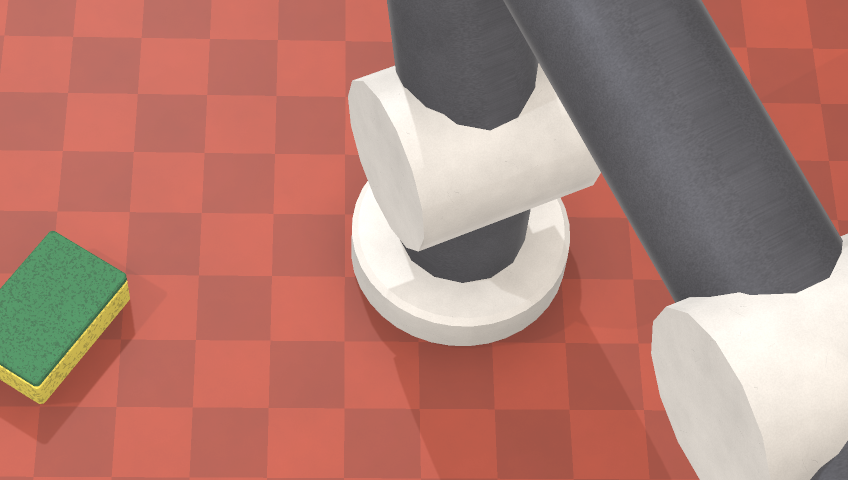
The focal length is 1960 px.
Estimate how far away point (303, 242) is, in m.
1.302
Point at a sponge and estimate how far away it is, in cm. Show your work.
Location: (55, 313)
Edges: (7, 281), (89, 348)
Span in the image = √((89 - 7)² + (348 - 281)²) = 106 px
Actual span ≈ 6.7 cm
Distance = focal length · actual span / span in the image = 1960 · 6.7 / 106 = 123.9 cm
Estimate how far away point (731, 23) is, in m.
1.412
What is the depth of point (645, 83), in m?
0.918
